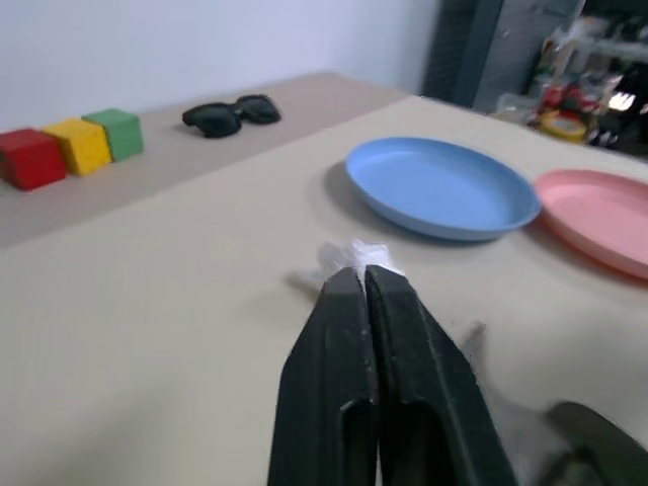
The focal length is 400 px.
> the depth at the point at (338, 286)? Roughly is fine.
About 8 centimetres
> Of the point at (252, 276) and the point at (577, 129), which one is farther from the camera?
The point at (577, 129)
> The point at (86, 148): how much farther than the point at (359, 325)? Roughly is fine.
About 32 centimetres
